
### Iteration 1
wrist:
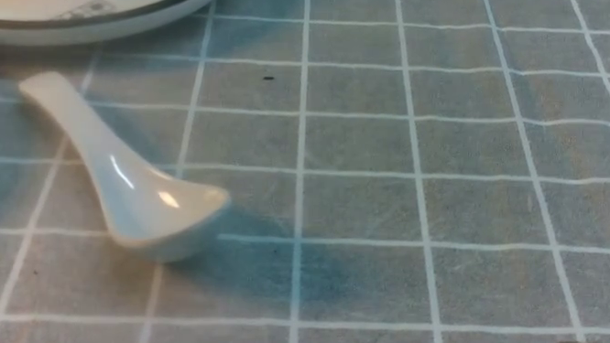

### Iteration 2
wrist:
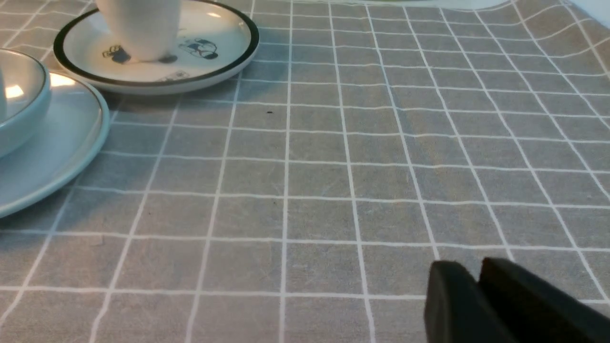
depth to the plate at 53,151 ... 312 mm
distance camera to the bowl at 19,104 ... 298 mm
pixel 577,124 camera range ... 398 mm
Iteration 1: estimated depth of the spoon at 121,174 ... 327 mm
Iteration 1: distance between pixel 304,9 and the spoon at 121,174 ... 156 mm
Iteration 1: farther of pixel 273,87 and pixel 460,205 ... Pixel 273,87
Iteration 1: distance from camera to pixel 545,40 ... 419 mm
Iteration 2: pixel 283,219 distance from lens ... 292 mm
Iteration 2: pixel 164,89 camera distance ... 363 mm
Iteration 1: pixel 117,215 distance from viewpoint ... 304 mm
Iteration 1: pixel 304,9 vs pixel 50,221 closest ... Pixel 50,221
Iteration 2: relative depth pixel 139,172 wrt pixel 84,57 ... -94 mm
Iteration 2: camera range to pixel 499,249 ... 287 mm
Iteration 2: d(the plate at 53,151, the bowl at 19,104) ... 38 mm
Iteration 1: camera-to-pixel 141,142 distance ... 352 mm
